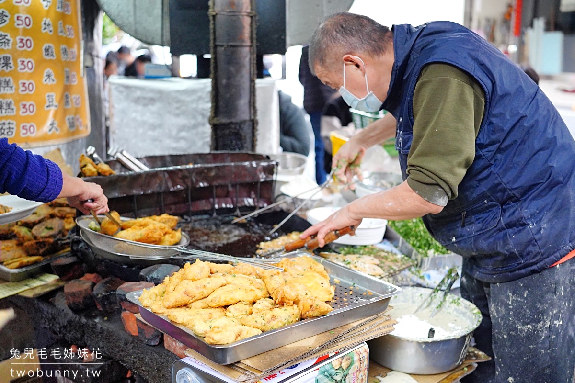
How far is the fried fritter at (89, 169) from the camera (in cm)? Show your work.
Endpoints: (80, 170), (97, 170)
Actual size ≈ 11.4 cm
Apparent size = 97 − 80 = 17 px
Focal length ≈ 500 px
Distance = focal length × actual size ÷ apparent size = 500 × 11.4 ÷ 17 = 335.3 cm
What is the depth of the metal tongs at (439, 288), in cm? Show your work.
Endpoints: (454, 267), (416, 315)
Actual size ≈ 35.0 cm
Apparent size = √((454 − 416)² + (315 − 267)²) = 61 px
Distance = focal length × actual size ÷ apparent size = 500 × 35.0 ÷ 61 = 286.9 cm
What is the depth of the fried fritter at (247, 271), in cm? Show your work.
Endpoints: (228, 270), (262, 275)
Actual size ≈ 16.2 cm
Apparent size = √((262 − 228)² + (275 − 270)²) = 34 px
Distance = focal length × actual size ÷ apparent size = 500 × 16.2 ÷ 34 = 238.2 cm
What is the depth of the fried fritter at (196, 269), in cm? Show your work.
Endpoints: (183, 269), (210, 269)
Actual size ≈ 11.8 cm
Apparent size = 210 − 183 = 27 px
Distance = focal length × actual size ÷ apparent size = 500 × 11.8 ÷ 27 = 218.5 cm
